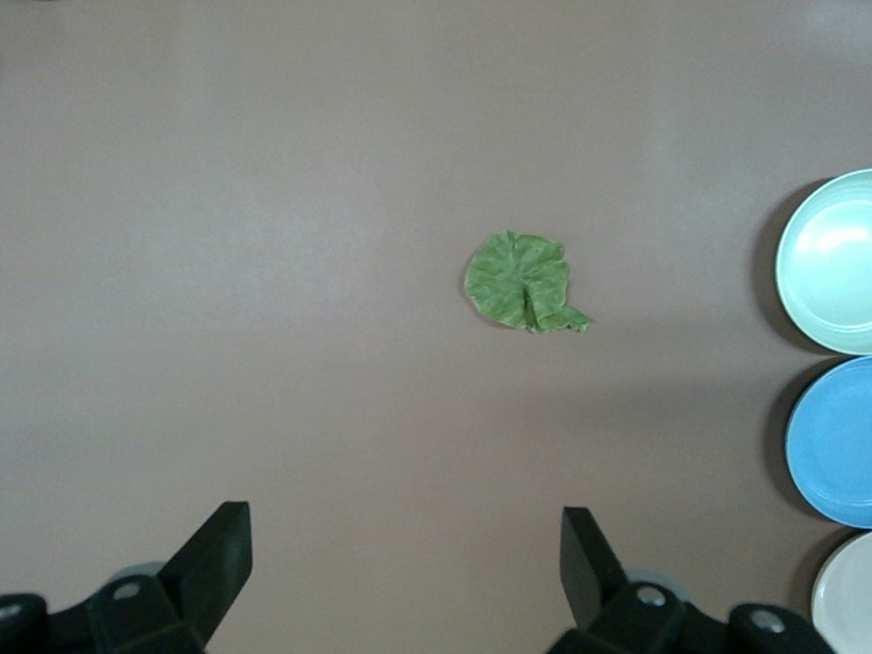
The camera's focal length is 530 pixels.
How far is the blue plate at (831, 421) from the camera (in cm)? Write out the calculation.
Physical size ≈ 16.5 cm
Edges: (829, 371), (829, 517)
Size in the image = 517 − 371 = 146 px
Depth = focal length × physical size ÷ size in the image = 530 × 16.5 ÷ 146 = 59.9 cm
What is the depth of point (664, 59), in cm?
56.8
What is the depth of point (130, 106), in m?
0.59
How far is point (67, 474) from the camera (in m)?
0.63
